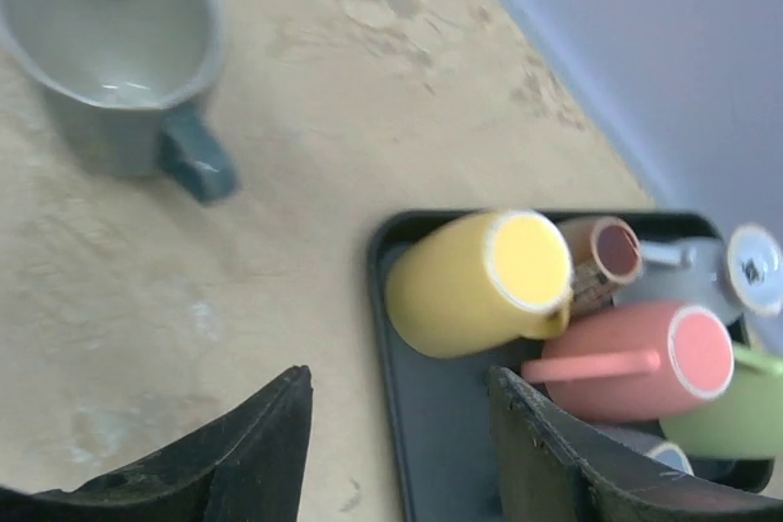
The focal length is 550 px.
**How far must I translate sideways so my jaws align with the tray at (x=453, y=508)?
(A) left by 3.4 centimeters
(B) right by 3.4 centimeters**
B

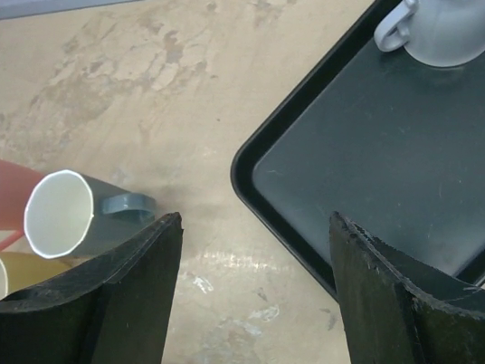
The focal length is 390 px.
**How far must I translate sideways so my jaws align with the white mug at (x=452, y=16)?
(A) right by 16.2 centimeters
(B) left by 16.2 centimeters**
A

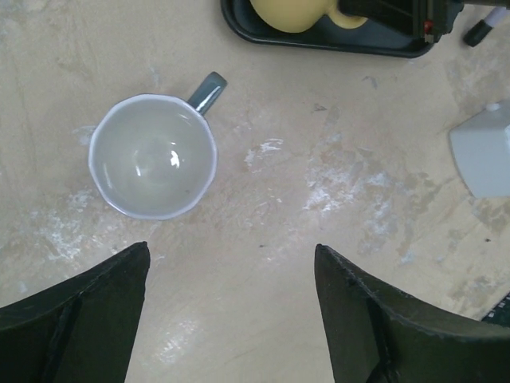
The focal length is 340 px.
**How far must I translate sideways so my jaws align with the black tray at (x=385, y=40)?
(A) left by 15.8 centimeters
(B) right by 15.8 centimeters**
B

